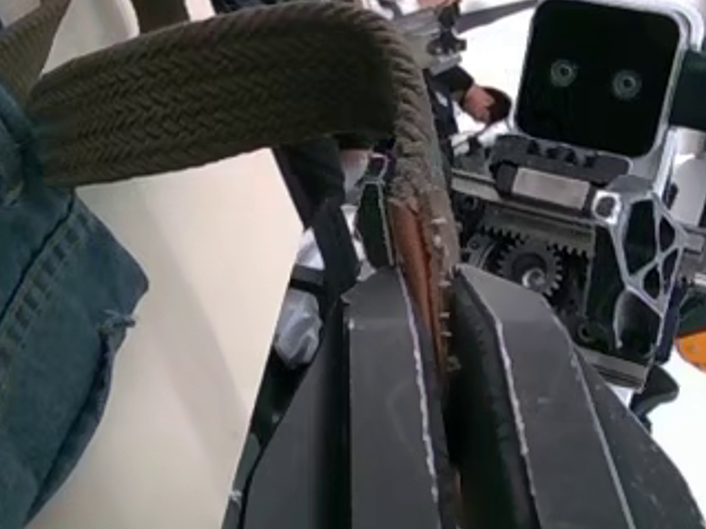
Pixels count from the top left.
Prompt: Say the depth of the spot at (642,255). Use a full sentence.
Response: Relative to the camera, the spot at (642,255) sits at a depth of 21.3cm.

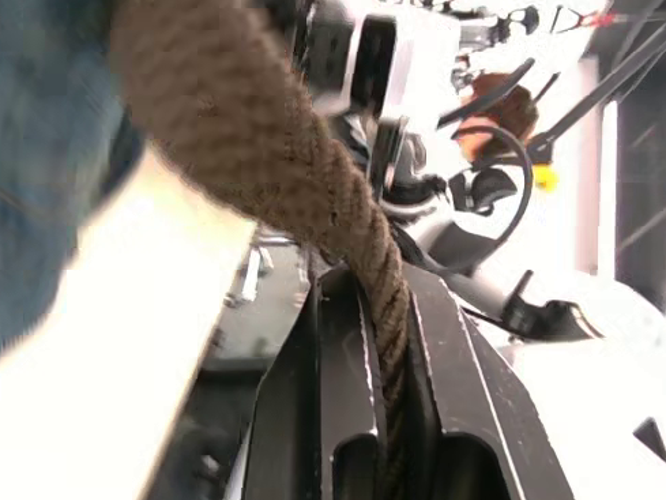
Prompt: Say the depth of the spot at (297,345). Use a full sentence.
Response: Relative to the camera, the spot at (297,345) sits at a depth of 7.0cm.

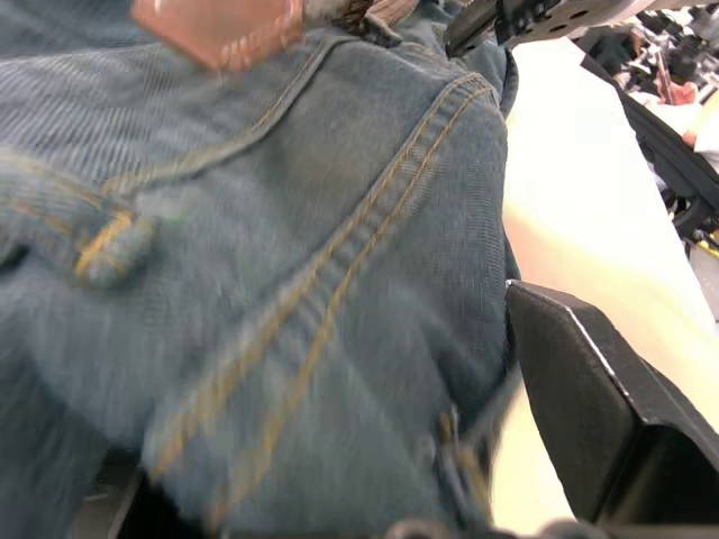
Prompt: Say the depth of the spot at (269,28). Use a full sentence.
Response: Relative to the camera, the spot at (269,28) sits at a depth of 11.7cm.

